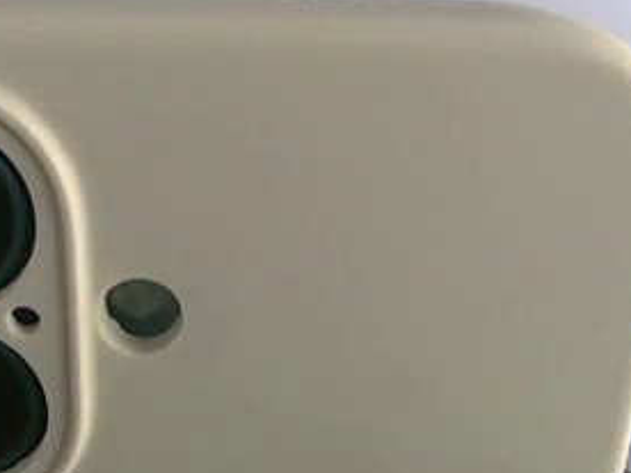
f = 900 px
Q1. Guess how far the spot at pixel column 131, row 10 is from the lens. Measure in centimetres. No need to be exact.
A1. About 7 cm from the camera.

Q2. What's the camera's distance to the spot at pixel column 321, row 154? Measure in centimetres. No need to be exact.
A2. The camera is 7 cm from the spot at pixel column 321, row 154.

Q3. Judging from the image, how far is the spot at pixel column 597, row 55 from the spot at pixel column 321, row 154? Measure in centimetres. No need to be exact.
A3. Straight line: 2 cm.

Q4. Is the spot at pixel column 597, row 55 less than 5.6 cm away from where the picture was taken?
A4. No.

Q5. From this vantage point, how far off is the spot at pixel column 369, row 83? Measure in centimetres. No need to be exact.
A5. The depth is 7 cm.

Q6. Does the spot at pixel column 296, row 124 lie beyond 10 cm of the camera?
A6. No.

